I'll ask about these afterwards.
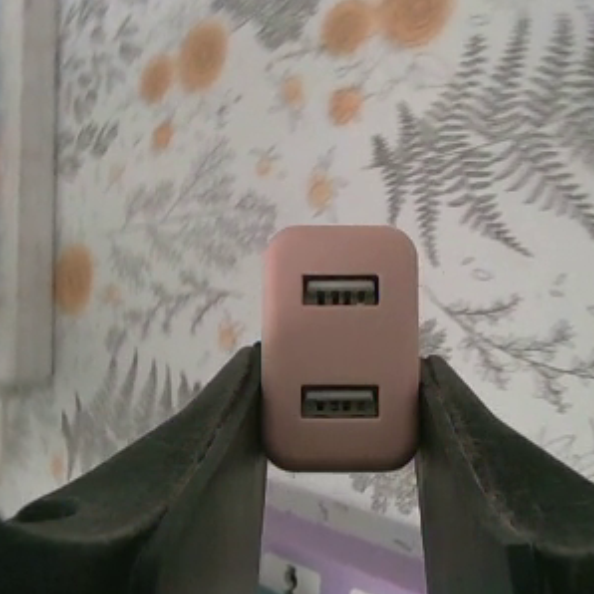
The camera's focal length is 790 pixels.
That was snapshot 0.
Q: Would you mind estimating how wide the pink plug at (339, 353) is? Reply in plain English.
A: That'd be about 2.5cm.
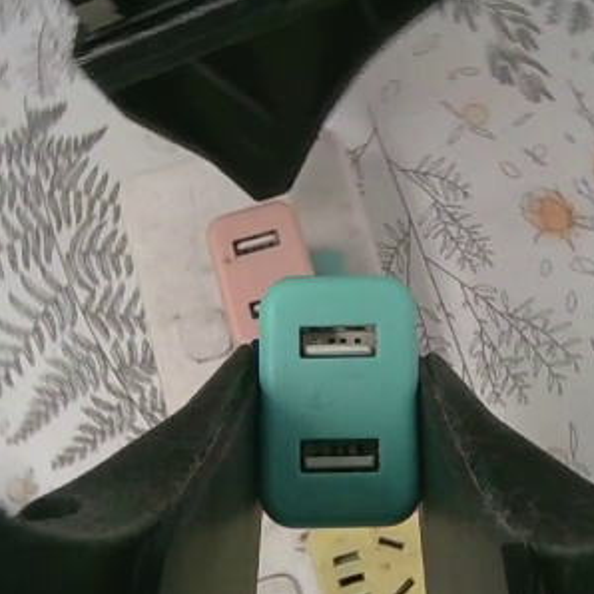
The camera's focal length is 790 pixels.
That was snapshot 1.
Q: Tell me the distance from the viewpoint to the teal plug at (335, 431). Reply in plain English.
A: The teal plug at (335, 431) sits about 12.3cm away.
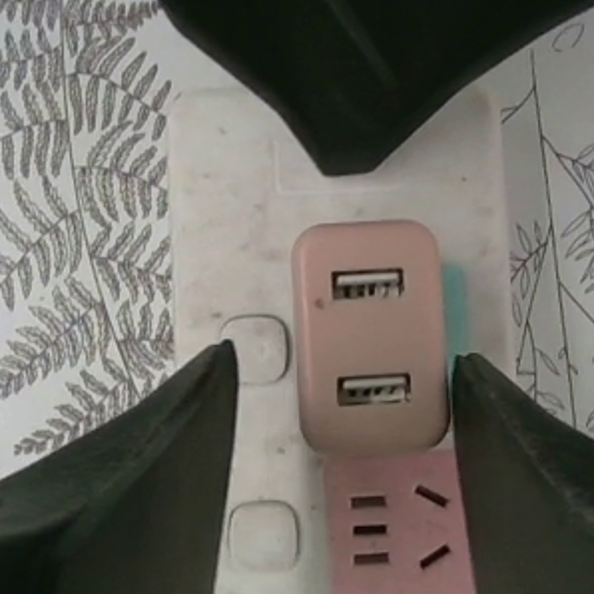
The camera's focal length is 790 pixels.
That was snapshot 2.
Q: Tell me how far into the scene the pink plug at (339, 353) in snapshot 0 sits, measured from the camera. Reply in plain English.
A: Close to 12.3cm.
